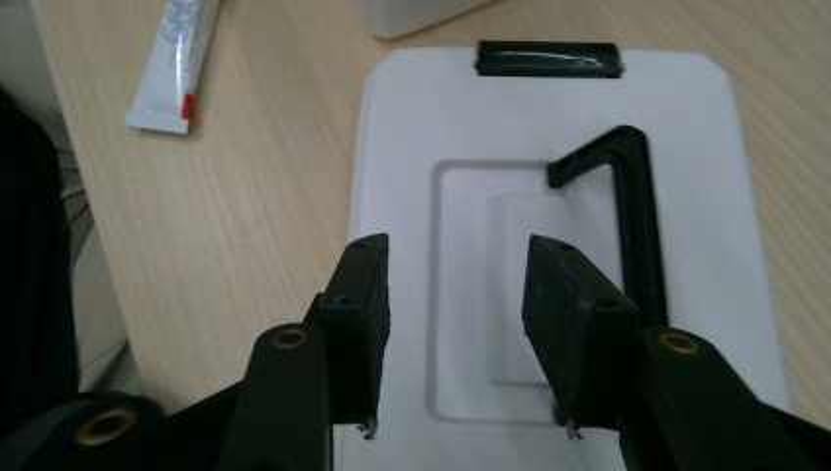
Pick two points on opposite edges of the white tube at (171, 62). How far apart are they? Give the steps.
True size ≈ 2.6 cm
Edges: (151, 56), (198, 70)
Size in pixels = √((198 - 151)² + (70 - 56)²) = 49 px
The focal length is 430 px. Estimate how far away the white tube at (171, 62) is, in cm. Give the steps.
Depth = focal length · true size / size in pixels = 430 · 2.6 / 49 = 22.8 cm
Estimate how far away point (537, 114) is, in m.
0.20
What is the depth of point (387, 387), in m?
0.17
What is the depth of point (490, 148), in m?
0.19
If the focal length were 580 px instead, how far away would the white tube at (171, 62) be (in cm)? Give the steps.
Depth = focal length · true size / size in pixels = 580 · 2.6 / 49 = 30.8 cm
